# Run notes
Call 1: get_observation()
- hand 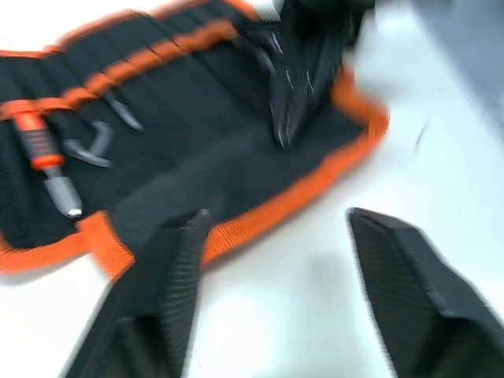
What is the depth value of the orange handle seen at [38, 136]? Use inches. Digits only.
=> 5.9
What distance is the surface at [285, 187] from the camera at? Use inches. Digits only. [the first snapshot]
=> 5.1
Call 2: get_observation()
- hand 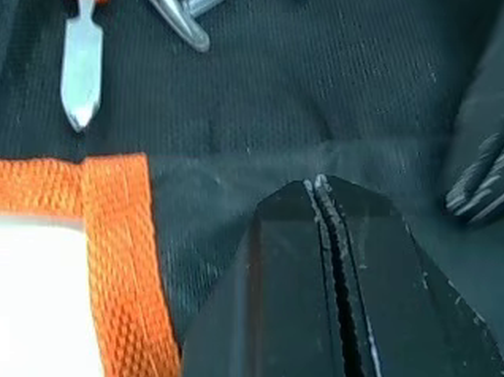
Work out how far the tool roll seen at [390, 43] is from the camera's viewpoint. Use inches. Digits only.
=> 4.7
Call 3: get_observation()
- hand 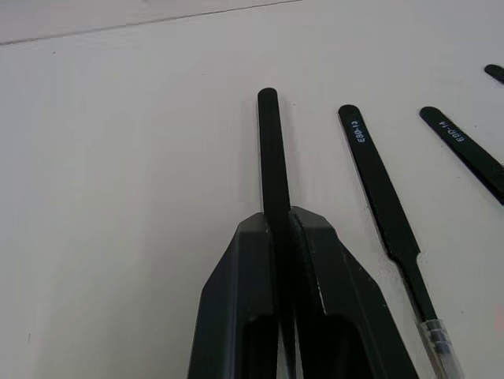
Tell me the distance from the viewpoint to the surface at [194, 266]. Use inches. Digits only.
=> 3.7
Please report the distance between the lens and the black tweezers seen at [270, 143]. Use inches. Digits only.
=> 4.8
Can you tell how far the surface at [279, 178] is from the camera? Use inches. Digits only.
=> 4.4
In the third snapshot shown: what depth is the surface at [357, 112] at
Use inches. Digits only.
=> 5.1
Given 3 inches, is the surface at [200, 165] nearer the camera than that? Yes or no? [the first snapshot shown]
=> No.
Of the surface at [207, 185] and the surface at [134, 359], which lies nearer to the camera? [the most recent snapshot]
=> surface at [134, 359]
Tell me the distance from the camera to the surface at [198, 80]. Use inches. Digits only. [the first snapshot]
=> 6.9
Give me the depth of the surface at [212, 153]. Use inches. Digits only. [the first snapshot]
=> 5.5
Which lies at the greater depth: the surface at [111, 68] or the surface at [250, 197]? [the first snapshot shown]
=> surface at [111, 68]
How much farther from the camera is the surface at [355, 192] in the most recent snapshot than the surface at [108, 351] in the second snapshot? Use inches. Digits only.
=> 0.8
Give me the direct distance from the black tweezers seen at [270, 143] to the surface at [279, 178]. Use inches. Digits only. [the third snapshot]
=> 0.7
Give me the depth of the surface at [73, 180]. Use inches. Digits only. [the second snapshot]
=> 4.0
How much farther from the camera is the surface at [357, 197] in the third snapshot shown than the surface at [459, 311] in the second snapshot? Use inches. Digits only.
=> 1.6
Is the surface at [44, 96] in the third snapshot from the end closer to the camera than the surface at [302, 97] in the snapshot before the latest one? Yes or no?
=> No.
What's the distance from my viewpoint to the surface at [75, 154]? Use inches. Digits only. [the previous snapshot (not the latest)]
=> 4.1
